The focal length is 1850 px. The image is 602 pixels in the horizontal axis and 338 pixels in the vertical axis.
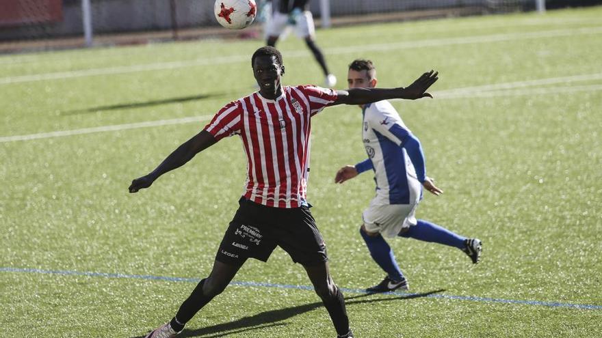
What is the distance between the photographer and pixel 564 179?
66.4 ft

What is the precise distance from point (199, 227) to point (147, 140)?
7832mm

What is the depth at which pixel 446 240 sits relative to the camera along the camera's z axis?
14.6 metres

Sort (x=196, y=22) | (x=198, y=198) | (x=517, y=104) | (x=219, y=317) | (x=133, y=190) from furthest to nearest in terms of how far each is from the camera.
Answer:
(x=196, y=22), (x=517, y=104), (x=198, y=198), (x=219, y=317), (x=133, y=190)

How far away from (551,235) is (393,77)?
56.0ft

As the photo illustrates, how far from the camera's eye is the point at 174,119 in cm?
2833

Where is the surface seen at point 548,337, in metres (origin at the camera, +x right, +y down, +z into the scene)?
(1.62, 1.10, 12.11)

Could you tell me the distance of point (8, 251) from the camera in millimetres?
16766

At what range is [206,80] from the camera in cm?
3491

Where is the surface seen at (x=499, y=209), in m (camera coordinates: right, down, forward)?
(1.98, 0.41, 18.45)

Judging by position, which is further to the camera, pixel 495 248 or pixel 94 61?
pixel 94 61

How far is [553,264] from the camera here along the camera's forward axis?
15.0 m

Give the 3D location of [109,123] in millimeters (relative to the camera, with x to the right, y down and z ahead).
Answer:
(-2890, -682, 28000)

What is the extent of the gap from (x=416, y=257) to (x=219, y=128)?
498 cm

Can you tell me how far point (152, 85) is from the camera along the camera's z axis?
34594mm

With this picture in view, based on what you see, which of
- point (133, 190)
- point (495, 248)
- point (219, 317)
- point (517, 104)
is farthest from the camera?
point (517, 104)

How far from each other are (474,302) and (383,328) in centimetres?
110

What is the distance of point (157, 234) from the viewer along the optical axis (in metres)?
17.6

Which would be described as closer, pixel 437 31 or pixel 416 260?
pixel 416 260

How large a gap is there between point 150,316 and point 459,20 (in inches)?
1591

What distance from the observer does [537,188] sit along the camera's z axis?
779 inches

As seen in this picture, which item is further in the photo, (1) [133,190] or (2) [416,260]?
(2) [416,260]

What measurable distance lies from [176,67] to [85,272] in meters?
23.4
